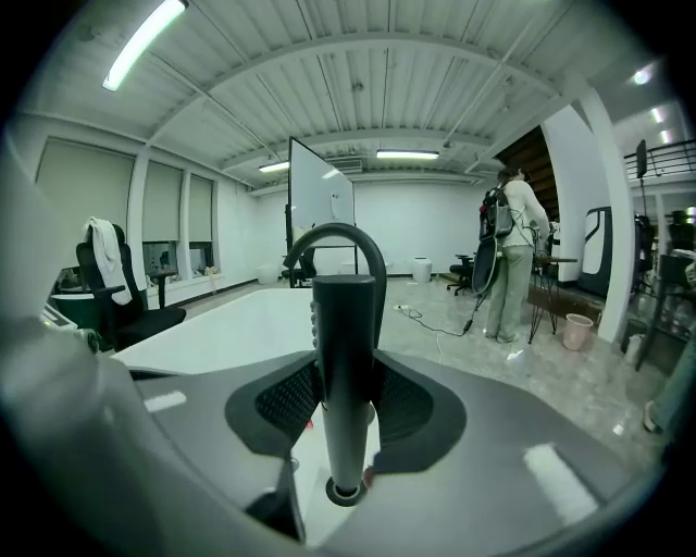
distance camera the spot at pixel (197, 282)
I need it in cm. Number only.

262.0

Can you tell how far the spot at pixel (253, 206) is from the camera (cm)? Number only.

416.1

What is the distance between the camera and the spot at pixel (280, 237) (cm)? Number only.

427.7

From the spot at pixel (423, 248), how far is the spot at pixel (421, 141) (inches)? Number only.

94.3

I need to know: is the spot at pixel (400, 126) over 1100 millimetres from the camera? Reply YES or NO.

YES

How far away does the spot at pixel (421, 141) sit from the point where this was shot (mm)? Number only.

2488

